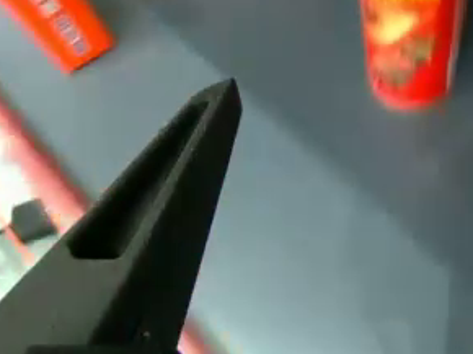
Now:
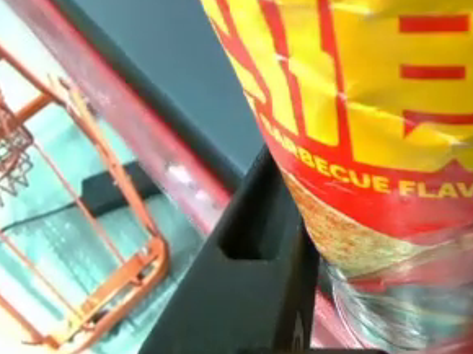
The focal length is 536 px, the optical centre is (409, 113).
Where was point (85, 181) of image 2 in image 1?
[15, 209]
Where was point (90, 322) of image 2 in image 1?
hidden
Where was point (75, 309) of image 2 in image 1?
out of view
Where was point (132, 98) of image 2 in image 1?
[64, 195]
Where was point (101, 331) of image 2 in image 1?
hidden
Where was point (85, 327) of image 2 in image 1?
hidden
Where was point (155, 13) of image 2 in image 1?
[85, 124]
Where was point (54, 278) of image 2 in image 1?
out of view
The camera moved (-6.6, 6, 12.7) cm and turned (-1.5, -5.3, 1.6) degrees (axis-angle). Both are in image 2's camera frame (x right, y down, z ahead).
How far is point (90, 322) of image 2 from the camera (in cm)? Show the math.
Match in image 1: hidden, so can't triangulate
Depth by eye ≈ 110.2 cm
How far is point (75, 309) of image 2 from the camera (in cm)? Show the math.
Match in image 1: out of view, so can't triangulate
Depth by eye ≈ 112.6 cm
